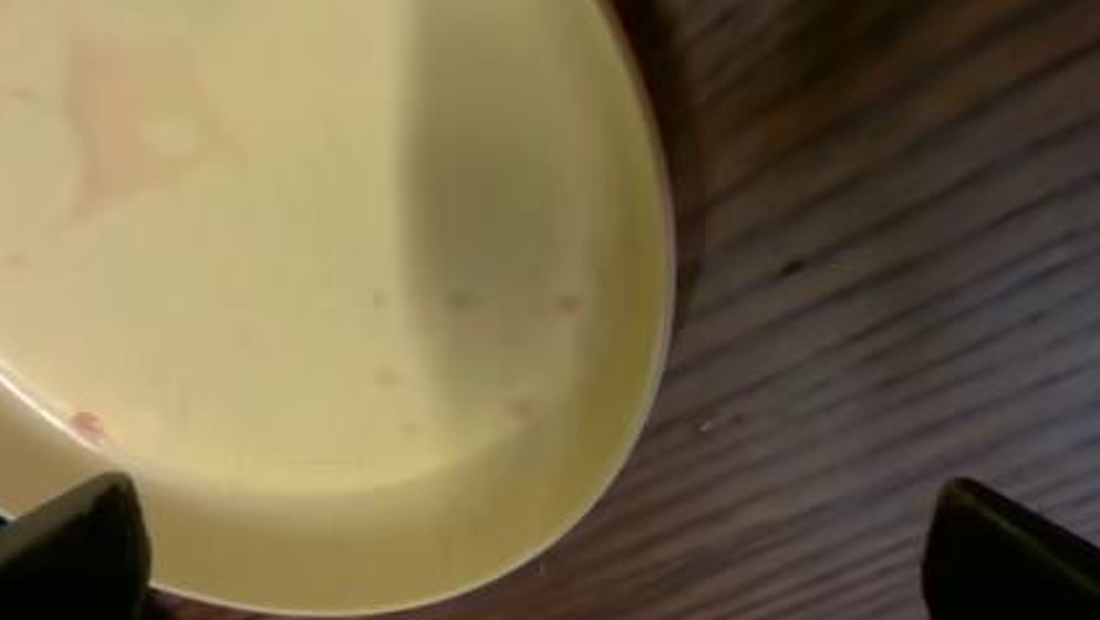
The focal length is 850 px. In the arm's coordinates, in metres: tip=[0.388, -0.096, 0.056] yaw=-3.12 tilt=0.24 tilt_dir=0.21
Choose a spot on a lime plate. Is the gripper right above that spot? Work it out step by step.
Lime plate: at (177, 138)
Going straight down, the gripper lands at: (612, 265)
Offset right in the image ~ -0.081 m
Offset up in the image ~ 0.017 m
Image right, in the arm's axes = (cos(yaw), sin(yaw)) = (cos(-3.12), sin(-3.12)) = (-1.000, -0.022)
Image up, in the arm's axes = (-sin(yaw), cos(yaw)) = (0.022, -1.000)
Move = offset right * image right + offset up * image up = -0.081 * (-1.000, -0.022) + 0.017 * (0.022, -1.000) = (0.081, -0.015) m
Goal = tip + move = (0.388, -0.096) + (0.081, -0.015) = (0.469, -0.111) m
Distance to move = sqrt(0.081**2 + (-0.015)**2) = 0.082 m
Lined up (within 0.02 m)? 0.082 >= 0.02, so no
